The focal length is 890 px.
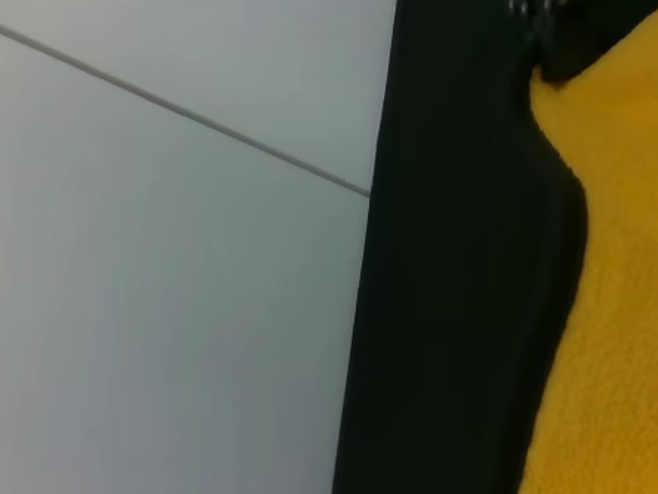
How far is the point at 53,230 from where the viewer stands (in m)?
0.465

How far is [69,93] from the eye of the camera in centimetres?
49.7

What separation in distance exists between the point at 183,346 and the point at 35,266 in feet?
0.292

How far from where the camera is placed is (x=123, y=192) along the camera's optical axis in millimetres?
494

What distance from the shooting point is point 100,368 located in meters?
0.452

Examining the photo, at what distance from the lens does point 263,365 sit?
0.500m

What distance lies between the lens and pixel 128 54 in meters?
0.511

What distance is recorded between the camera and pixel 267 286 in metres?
0.519

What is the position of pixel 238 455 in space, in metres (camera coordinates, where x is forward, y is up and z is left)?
(0.474, -0.112, 0.049)

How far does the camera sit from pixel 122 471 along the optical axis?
438 mm

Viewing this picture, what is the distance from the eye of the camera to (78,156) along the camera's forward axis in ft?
1.599

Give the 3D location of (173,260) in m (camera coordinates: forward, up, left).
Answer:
(0.494, -0.007, 0.087)

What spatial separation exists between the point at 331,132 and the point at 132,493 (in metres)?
0.254

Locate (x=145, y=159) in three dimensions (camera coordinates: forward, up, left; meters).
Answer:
(0.507, 0.051, 0.105)

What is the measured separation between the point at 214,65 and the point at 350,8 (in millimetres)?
112

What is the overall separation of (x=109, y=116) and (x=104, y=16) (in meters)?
0.057

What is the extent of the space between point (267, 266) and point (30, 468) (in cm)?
17.8

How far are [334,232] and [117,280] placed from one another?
0.145 meters
